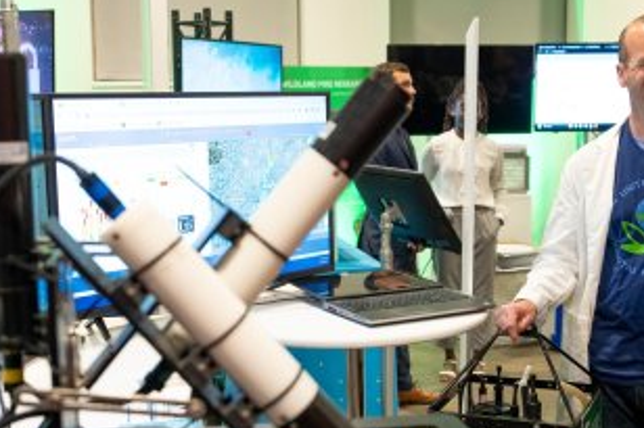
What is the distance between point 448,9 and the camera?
22.3 feet

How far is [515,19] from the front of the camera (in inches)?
271

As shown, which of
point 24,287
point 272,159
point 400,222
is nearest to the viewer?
point 24,287

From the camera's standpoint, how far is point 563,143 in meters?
6.93

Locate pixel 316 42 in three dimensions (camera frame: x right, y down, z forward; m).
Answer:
(-0.04, -1.16, 6.31)

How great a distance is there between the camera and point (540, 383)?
1912 millimetres

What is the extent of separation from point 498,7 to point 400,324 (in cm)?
525

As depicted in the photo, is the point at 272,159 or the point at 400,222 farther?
the point at 400,222

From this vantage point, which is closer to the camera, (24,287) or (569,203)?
(24,287)

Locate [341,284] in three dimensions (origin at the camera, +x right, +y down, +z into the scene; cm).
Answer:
(5, 18, 239)

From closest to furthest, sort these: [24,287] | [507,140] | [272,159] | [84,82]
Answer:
[24,287] → [272,159] → [84,82] → [507,140]

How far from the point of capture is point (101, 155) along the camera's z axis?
1.91 metres

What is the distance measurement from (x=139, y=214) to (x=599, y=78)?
17.8ft

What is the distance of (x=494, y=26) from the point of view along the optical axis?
686cm

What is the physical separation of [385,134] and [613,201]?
138 cm

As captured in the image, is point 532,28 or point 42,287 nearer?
point 42,287

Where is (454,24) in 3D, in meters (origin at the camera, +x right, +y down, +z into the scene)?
(0.98, -1.40, 6.82)

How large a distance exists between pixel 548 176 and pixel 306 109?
5031 mm

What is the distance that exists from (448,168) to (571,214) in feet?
8.22

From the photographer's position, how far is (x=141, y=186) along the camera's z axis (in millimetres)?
1972

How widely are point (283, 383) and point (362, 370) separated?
1934 mm

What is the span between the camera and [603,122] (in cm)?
575

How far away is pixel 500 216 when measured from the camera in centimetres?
462
